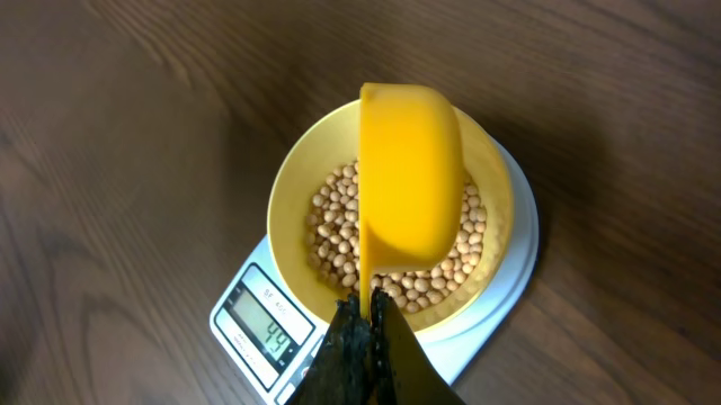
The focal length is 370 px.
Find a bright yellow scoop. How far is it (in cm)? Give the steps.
Pixel: (409, 147)
Edge pixels: (359, 200), (461, 200)
Size in the image = 461 − 359 = 102 px
Physical size ≈ 2.9 cm
Distance from the camera = focal length × physical size / size in the image = 370 × 2.9 / 102 = 10.5 cm
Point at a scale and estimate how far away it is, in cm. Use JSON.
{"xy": [268, 332], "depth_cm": 24.6}
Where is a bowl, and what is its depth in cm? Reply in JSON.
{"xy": [323, 150], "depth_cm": 20.8}
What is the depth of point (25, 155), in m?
0.435
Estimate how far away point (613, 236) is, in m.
0.211
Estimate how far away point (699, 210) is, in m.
0.201
